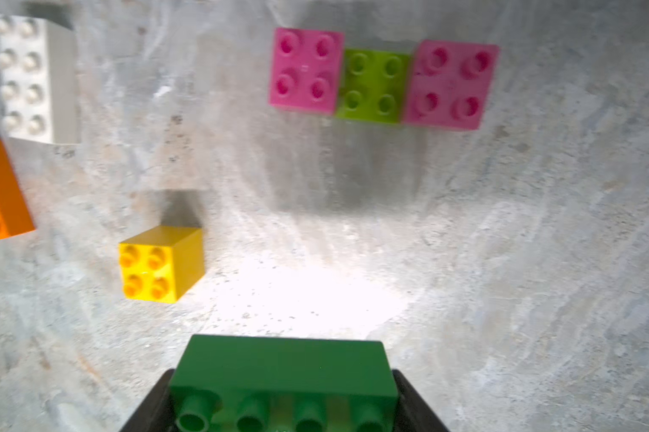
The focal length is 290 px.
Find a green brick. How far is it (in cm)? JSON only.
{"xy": [276, 400], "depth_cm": 7.8}
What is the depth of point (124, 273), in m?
0.159
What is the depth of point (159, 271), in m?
0.157
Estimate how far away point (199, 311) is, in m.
0.203
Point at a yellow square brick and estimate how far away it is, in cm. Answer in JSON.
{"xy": [163, 255], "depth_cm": 15.5}
